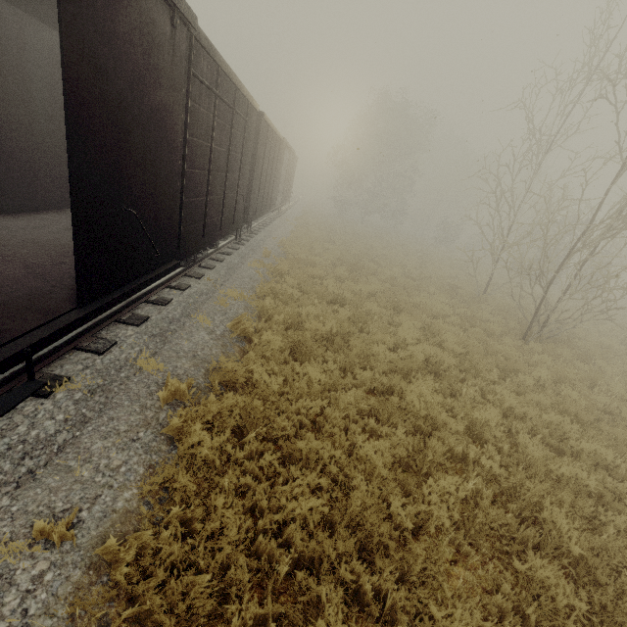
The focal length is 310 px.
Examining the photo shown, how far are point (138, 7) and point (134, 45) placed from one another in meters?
0.36

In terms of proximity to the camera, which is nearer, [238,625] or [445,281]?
[238,625]

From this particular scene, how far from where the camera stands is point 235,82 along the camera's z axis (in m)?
6.85

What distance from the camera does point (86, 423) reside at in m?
3.78

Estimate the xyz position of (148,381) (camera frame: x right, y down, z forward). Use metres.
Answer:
(-2.47, 1.02, 4.70)

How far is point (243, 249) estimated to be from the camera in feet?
42.2

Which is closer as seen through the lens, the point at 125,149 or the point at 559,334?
the point at 125,149

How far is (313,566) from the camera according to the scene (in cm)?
340

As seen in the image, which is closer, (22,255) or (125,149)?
(125,149)

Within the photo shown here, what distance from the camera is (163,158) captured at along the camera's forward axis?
14.8ft

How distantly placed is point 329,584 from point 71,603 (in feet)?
6.72

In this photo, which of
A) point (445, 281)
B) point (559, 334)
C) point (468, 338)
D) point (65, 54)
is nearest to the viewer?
point (65, 54)

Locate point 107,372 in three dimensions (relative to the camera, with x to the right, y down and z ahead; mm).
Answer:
(-2952, 849, 4488)

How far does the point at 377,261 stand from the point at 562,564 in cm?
1476

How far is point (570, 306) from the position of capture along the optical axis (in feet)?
64.0

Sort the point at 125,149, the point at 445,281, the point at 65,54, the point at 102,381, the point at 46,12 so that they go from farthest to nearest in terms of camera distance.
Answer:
the point at 445,281 > the point at 46,12 > the point at 102,381 > the point at 125,149 > the point at 65,54

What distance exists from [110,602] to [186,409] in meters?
1.73

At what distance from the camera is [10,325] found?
290 cm

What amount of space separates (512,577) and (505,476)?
5.69ft

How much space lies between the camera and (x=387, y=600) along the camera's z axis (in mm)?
2936

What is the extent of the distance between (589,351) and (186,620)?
14569 millimetres

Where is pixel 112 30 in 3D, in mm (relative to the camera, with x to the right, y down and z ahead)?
(-1950, -2738, 3037)
